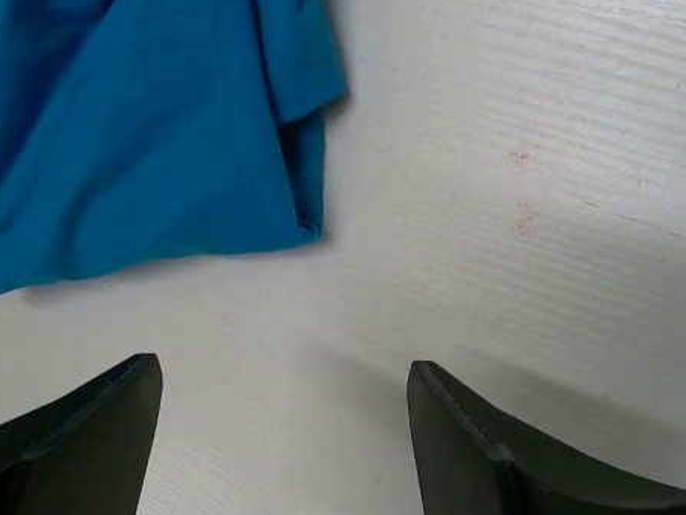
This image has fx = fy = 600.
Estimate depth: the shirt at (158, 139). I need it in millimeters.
243 mm
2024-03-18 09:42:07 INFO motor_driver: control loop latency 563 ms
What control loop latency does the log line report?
The log line reports a control loop latency of 563 ms.
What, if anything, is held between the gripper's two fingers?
Nothing; the gripper is empty.
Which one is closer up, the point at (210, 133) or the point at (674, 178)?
the point at (674, 178)
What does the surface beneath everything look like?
It is a pale, off-white flat surface with a faint wood-like grain.
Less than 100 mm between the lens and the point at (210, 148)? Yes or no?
no
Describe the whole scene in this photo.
A piece of blue fabric lies in the upper left on a pale surface with a faint grain and a few small reddish marks. Two dark gripper fingers reach in from the bottom of the view, with open space between them.
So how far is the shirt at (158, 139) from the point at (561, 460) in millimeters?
205 mm
